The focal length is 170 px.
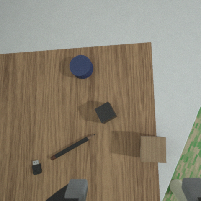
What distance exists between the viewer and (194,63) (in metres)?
0.375

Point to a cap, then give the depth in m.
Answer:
(81, 67), 0.402 m

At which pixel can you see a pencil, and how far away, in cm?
(71,147), 39.0 cm

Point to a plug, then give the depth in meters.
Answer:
(36, 167), 0.400 meters

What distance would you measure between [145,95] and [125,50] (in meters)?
0.123

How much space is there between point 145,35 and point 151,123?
21.5 centimetres

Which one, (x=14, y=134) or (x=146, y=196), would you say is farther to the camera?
(x=14, y=134)

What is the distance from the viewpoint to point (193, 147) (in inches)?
43.17

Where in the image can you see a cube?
(153, 149)

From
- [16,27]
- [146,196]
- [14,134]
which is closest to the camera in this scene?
[146,196]

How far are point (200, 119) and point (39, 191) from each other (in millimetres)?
1100

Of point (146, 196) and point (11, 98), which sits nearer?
point (146, 196)

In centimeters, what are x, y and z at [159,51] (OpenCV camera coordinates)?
(14.1, -11.7, 39.7)

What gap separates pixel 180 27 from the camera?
39.7 centimetres

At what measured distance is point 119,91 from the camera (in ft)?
1.311

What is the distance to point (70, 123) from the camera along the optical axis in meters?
0.411

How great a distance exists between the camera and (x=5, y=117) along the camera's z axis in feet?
1.472

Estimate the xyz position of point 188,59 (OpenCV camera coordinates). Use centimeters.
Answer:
(20.5, -9.5, 38.0)

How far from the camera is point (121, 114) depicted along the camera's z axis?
38.9cm

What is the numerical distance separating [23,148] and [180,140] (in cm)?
36.6

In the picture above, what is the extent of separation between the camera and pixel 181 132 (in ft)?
1.168
